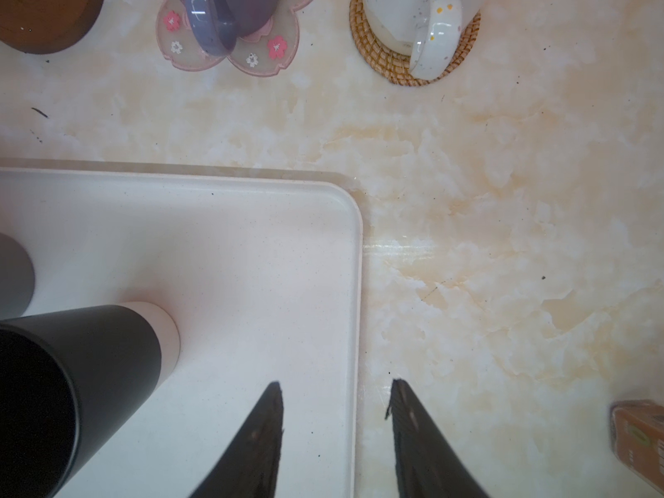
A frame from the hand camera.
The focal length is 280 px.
My fingers need to get to the speckled white mug. Left or right, up or down, forward or back, by how much each (inches)? Number only. Positive means right and up and forward. [+2.1, +4.7, +4.5]
My fingers need to get to the rattan coaster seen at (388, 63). Left or right, up or down, forward or back, by how much each (inches)? Number only. Count right and up and forward as positive. [+1.7, +4.2, +8.0]
The black cup seen at (81, 369): left or right of the hand? left
